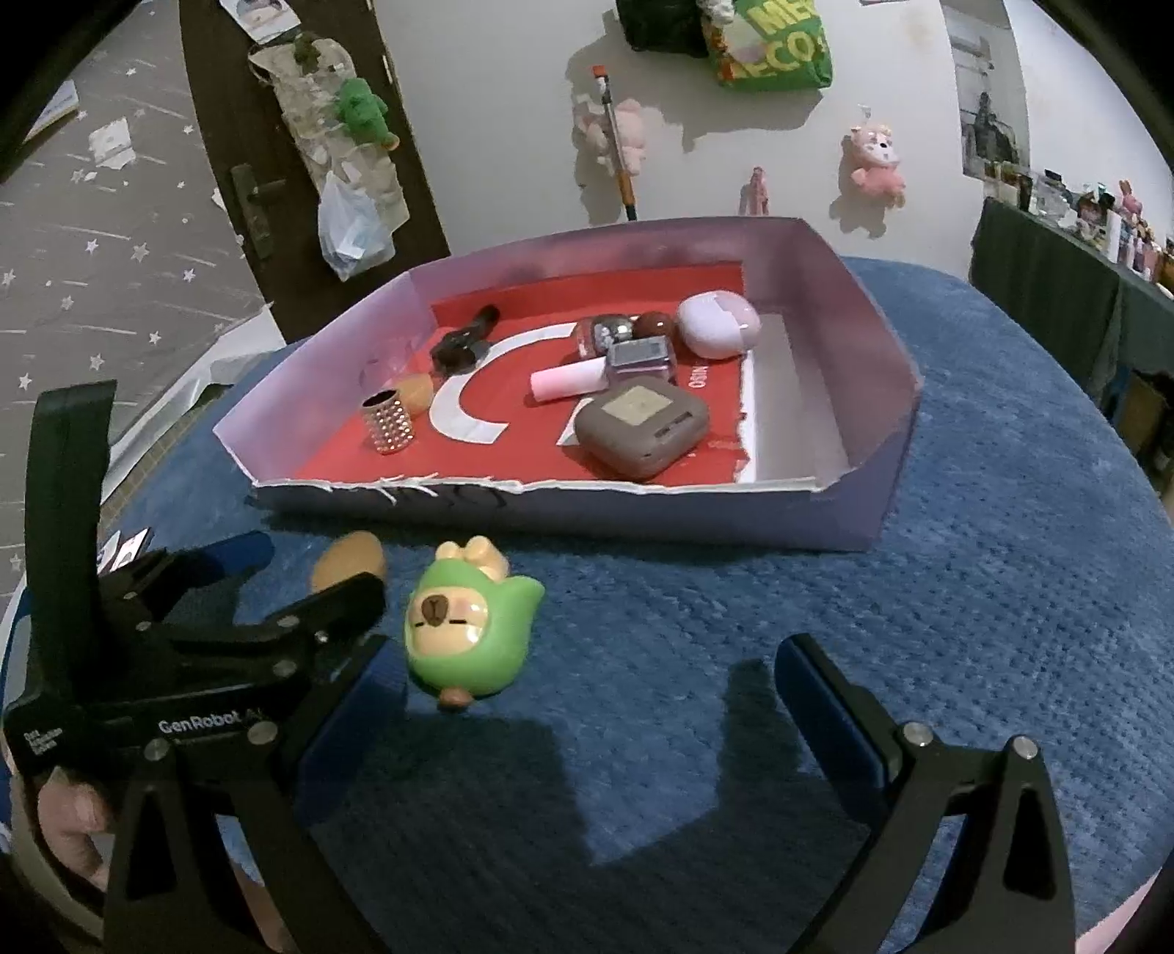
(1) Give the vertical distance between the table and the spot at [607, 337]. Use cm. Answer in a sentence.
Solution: Its height is 2.1 centimetres.
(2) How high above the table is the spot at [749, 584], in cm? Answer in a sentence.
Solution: It's 0.0 centimetres up.
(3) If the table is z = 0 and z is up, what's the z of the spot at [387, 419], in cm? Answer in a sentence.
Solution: Its height is 2.2 centimetres.
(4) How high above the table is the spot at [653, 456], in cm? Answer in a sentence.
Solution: It's 1.5 centimetres up.
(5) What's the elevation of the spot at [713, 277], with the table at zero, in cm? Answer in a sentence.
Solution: Its height is 2.5 centimetres.
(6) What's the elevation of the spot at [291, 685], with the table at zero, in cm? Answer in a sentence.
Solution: It's 4.7 centimetres up.
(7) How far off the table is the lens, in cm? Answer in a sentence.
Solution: It's 12.8 centimetres up.
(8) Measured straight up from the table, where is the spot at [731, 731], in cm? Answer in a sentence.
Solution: Its height is 0.0 centimetres.
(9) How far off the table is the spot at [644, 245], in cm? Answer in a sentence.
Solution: It's 4.9 centimetres up.
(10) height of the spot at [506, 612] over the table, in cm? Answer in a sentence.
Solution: Its height is 2.3 centimetres.
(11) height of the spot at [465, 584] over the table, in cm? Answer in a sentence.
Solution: Its height is 3.2 centimetres.
